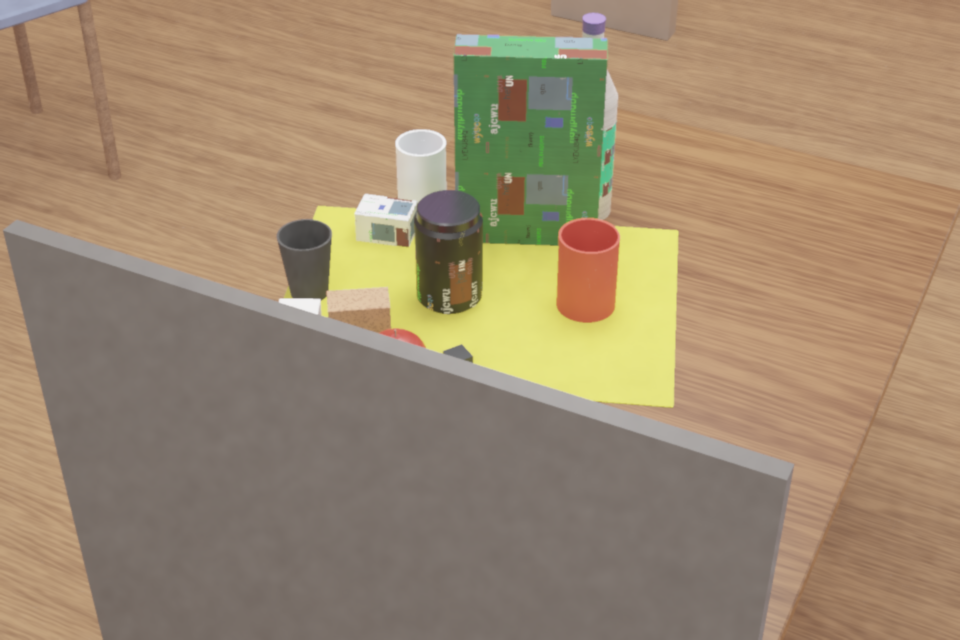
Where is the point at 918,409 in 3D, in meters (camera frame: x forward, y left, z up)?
(2.675, -0.800, -0.163)

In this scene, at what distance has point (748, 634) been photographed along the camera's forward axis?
4.072ft

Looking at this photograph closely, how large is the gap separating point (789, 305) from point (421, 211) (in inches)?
19.84

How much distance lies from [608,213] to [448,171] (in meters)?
0.259

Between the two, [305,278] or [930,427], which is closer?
[305,278]

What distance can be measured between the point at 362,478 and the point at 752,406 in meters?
0.610

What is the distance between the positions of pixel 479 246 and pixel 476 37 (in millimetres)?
274

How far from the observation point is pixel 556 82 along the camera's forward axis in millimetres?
1880

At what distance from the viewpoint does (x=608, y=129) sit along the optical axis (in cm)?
200.0

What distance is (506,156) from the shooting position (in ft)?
6.406

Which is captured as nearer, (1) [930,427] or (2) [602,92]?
(2) [602,92]

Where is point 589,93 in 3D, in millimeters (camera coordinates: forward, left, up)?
(1887, -141, 292)

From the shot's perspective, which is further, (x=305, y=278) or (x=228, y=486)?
(x=305, y=278)

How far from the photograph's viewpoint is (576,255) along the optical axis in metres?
1.842

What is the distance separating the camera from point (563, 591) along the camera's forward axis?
4.325 feet

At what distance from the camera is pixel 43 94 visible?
3.584m

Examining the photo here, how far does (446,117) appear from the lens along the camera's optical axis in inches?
137.68

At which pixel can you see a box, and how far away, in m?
(361,307), 1.835 m
